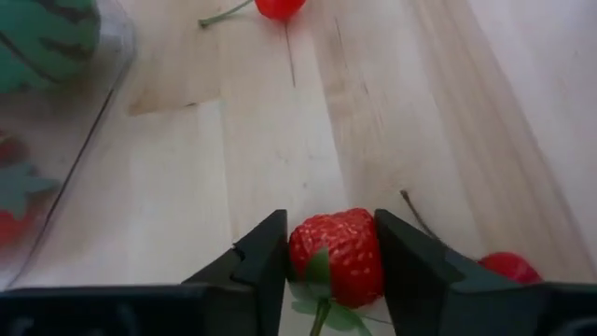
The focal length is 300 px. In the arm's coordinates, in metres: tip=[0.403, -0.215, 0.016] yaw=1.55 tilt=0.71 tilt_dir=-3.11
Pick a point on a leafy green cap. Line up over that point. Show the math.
Leafy green cap: pixel (317, 279)
Going straight down, the gripper lands at: (328, 223)
Error right in the image ≈ -0.005 m
Error up in the image ≈ -0.020 m
Image right, in the arm's axes = (cos(yaw), sin(yaw)) = (cos(1.55), sin(1.55)) = (0.021, 1.000)
Image up, in the arm's axes = (-sin(yaw), cos(yaw)) = (-1.000, 0.021)
Move = error right × image right + error up × image up = -0.005 × (0.021, 1.000) + (-0.020) × (-1.000, 0.021) = (0.020, -0.005) m
Goal = tip + move = (0.403, -0.215) + (0.020, -0.005) = (0.423, -0.220) m
Distance to move = √(0.020² + (-0.005)²) = 0.021 m
Lined up before moving (within 0.02 m)? 0.021 ≥ 0.02, so no
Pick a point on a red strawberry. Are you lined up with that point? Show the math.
Red strawberry: pixel (333, 257)
Going straight down, the gripper lands at: (328, 223)
Error right in the image ≈ 0.000 m
Error up in the image ≈ -0.014 m
Image right, in the arm's axes = (cos(yaw), sin(yaw)) = (cos(1.55), sin(1.55)) = (0.021, 1.000)
Image up, in the arm's axes = (-sin(yaw), cos(yaw)) = (-1.000, 0.021)
Move = error right × image right + error up × image up = 0.000 × (0.021, 1.000) + (-0.014) × (-1.000, 0.021) = (0.014, 0.000) m
Goal = tip + move = (0.403, -0.215) + (0.014, 0.000) = (0.417, -0.215) m
Distance to move = √(0.014² + 0.000²) = 0.014 m
Lined up (within 0.02 m)? 0.014 < 0.02, so yes
